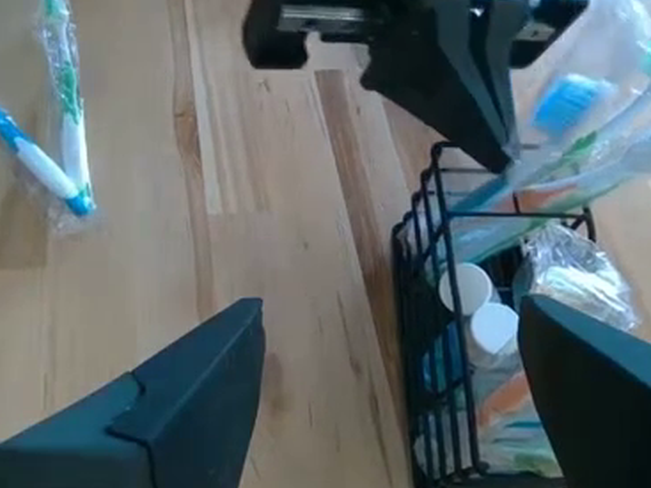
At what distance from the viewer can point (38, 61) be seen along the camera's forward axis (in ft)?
1.308

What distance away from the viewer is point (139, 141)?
1.238 ft

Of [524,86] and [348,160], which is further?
[524,86]

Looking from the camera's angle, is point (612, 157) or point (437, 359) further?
point (437, 359)

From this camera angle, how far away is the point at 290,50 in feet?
0.844

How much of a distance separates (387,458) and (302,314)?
90mm

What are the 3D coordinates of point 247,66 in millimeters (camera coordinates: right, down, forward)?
(-57, -130, 414)

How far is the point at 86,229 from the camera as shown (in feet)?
1.133

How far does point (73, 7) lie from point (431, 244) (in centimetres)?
32.9

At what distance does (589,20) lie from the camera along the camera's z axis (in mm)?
473

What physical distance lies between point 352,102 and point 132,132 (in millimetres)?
153

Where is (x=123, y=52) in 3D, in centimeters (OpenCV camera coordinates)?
(-14.5, -13.8, 40.9)

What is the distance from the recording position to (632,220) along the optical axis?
15.06 inches

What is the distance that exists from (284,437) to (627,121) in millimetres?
221

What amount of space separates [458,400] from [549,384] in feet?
0.530

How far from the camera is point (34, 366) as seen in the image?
0.306 m

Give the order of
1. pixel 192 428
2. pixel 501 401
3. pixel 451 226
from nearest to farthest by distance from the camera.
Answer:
pixel 192 428 < pixel 501 401 < pixel 451 226

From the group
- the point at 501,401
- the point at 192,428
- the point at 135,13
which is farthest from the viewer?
the point at 135,13

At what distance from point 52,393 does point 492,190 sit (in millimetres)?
243

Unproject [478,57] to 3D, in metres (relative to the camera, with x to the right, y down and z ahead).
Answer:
(0.069, -0.084, 0.251)

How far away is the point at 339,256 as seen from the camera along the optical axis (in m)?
0.352

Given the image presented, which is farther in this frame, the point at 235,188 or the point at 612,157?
the point at 235,188

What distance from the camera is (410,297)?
1.076 feet
